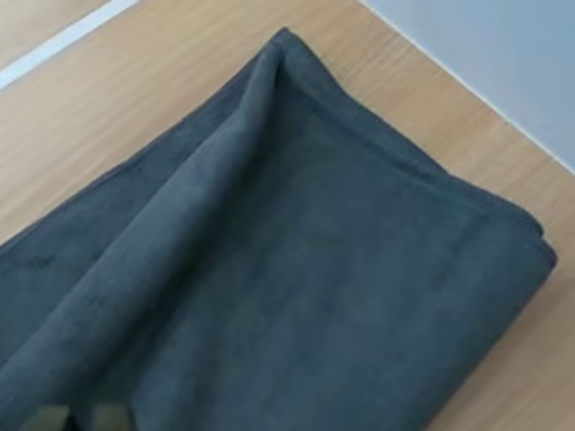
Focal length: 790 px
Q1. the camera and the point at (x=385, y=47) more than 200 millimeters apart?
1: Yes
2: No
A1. 1: Yes

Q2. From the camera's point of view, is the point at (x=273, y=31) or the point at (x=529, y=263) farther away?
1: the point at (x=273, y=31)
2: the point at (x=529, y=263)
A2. 1: the point at (x=273, y=31)

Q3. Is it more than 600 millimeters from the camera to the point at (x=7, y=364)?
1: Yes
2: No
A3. 2: No

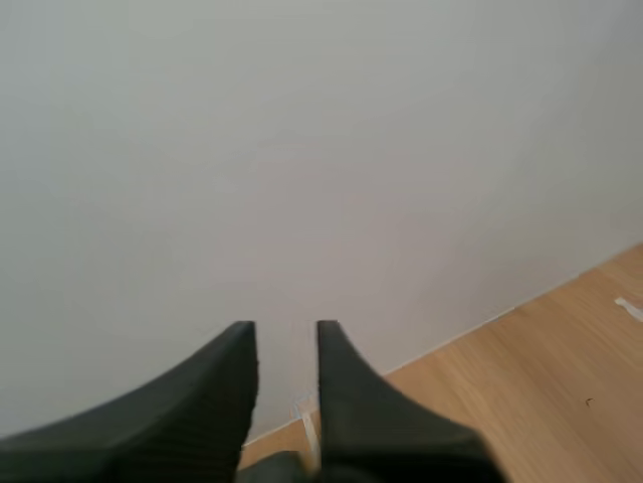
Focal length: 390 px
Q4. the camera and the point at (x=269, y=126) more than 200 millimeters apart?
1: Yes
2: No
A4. 1: Yes

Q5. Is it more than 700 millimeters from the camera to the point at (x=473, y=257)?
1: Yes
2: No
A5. 2: No

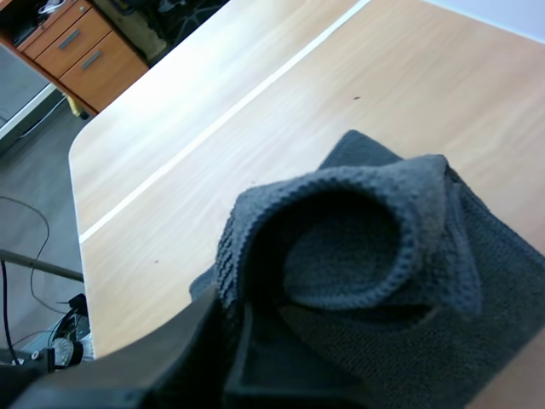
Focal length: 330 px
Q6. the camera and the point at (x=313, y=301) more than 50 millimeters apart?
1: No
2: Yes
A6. 2: Yes

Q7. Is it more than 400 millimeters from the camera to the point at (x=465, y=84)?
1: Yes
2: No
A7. 2: No

